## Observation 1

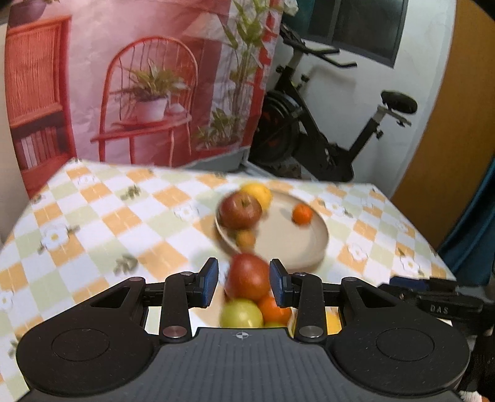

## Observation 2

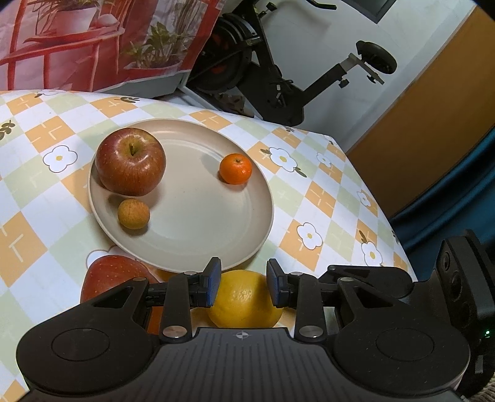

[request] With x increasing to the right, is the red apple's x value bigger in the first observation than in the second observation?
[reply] yes
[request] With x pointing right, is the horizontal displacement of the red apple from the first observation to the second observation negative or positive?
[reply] negative
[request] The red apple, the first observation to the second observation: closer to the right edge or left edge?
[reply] left edge
